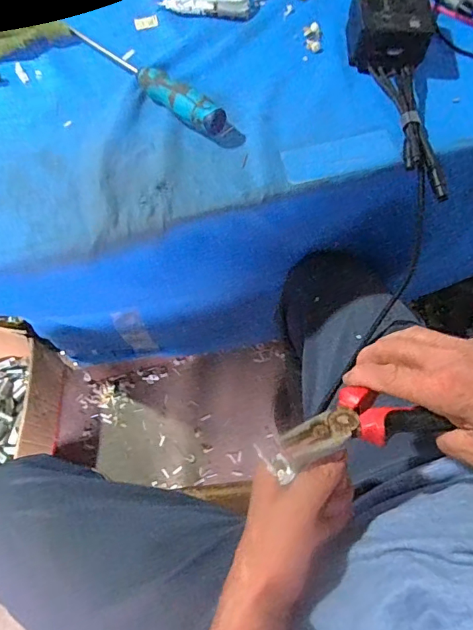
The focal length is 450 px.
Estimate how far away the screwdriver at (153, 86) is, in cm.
45.1
